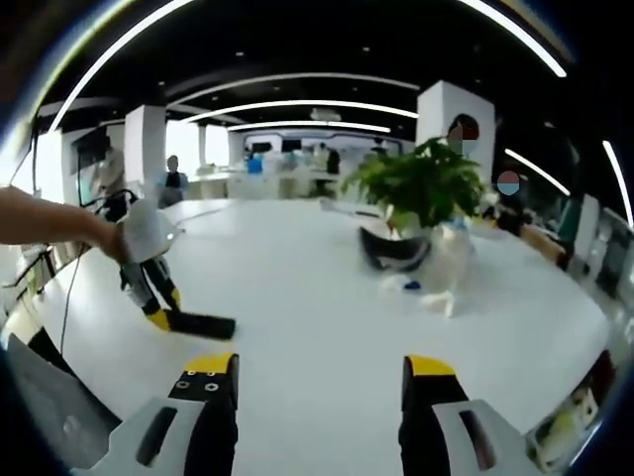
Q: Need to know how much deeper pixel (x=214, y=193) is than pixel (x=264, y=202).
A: 1.94m.
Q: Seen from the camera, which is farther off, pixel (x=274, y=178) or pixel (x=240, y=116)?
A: Pixel (x=240, y=116).
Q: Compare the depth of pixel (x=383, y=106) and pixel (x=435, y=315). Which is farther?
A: Pixel (x=383, y=106).
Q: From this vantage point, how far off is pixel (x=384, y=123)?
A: 4.09m.
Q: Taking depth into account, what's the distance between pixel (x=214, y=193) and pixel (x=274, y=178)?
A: 1.25m.
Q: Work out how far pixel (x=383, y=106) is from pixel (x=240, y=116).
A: 3.59m.
